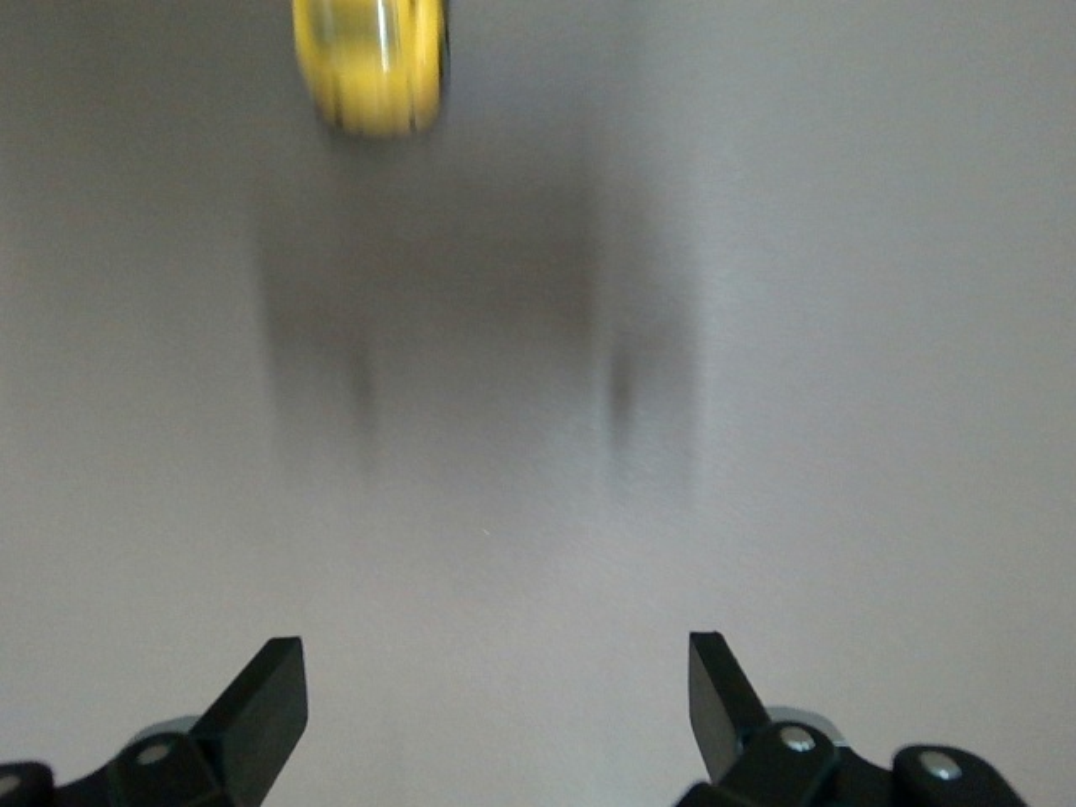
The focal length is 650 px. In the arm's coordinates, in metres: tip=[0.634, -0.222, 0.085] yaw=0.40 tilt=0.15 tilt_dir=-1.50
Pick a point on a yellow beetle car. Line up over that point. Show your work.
Yellow beetle car: at (372, 58)
Where the gripper would land: (520, 515)
Gap right in the picture ≈ -0.040 m
Gap up in the picture ≈ 0.150 m
Picture right, in the arm's axes = (cos(yaw), sin(yaw)) = (cos(0.40), sin(0.40)) = (0.921, 0.389)
Picture up, in the arm's axes = (-sin(yaw), cos(yaw)) = (-0.389, 0.921)
Move = gap right × picture right + gap up × picture up = -0.040 × (0.921, 0.389) + 0.150 × (-0.389, 0.921) = (-0.095, 0.123) m
Goal = tip + move = (0.634, -0.222) + (-0.095, 0.123) = (0.539, -0.099) m
Distance to move = √((-0.095)² + 0.123²) = 0.155 m
Lined up to begin with (within 0.02 m)? 0.155 ≥ 0.02, so no
